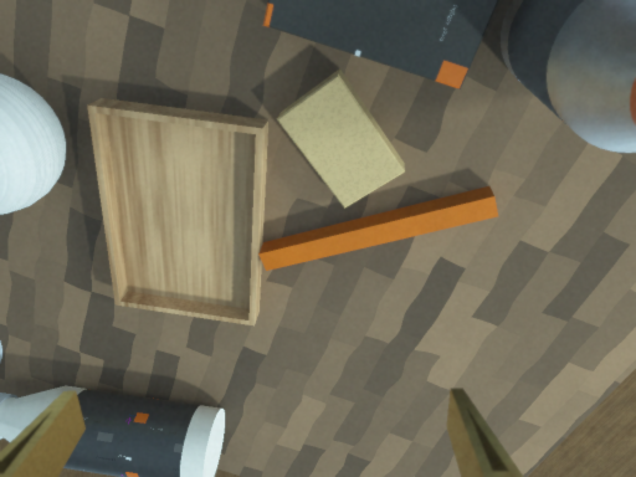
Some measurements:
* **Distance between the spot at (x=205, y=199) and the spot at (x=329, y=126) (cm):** 8.3 cm
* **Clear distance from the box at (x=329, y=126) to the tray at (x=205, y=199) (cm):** 0.8 cm
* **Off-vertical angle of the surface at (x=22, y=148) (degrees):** 26 degrees
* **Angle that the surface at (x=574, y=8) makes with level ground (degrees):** 89 degrees
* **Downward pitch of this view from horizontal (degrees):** 59 degrees
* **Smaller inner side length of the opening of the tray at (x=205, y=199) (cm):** 7.9 cm
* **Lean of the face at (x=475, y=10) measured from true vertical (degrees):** 90 degrees
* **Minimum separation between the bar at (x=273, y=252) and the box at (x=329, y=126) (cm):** 1.4 cm
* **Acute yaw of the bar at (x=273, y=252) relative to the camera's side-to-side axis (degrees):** 19 degrees
